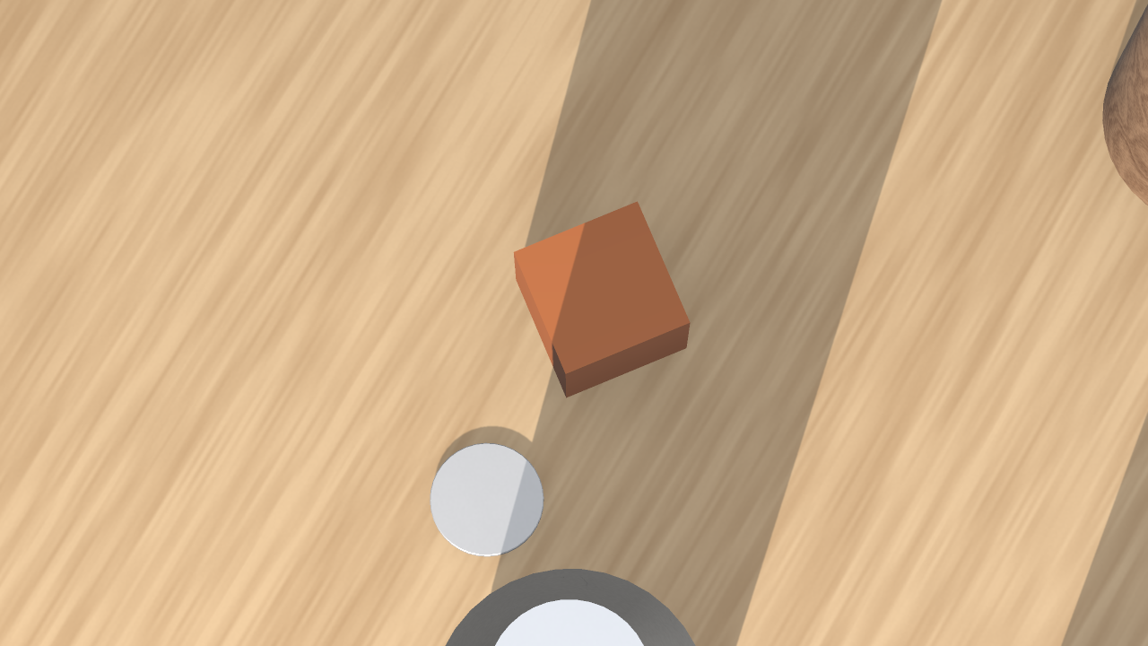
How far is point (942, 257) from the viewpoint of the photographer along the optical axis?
2.852 ft

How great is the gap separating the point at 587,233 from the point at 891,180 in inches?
3.07

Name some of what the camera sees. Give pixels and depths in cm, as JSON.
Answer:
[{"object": "cube", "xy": [602, 299], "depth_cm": 83.7}]

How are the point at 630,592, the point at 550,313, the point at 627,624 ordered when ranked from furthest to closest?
1. the point at 550,313
2. the point at 630,592
3. the point at 627,624

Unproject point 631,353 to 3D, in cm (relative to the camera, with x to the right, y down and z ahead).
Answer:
(1.3, 0.7, 84.4)

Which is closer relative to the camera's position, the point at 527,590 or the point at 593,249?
the point at 527,590

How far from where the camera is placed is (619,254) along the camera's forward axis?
0.839 metres

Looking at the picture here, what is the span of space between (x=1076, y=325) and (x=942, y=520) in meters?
0.055

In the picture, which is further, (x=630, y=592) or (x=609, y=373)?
(x=609, y=373)

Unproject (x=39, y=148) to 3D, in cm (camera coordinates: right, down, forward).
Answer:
(-12.3, -4.0, 87.5)

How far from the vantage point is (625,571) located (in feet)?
2.806

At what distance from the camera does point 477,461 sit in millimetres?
858

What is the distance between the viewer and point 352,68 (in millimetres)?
878

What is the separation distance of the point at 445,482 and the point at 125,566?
2.92 inches

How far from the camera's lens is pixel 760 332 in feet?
2.841

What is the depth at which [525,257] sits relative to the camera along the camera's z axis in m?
0.839

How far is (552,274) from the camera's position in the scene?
33.01 inches

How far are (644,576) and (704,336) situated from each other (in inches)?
2.22
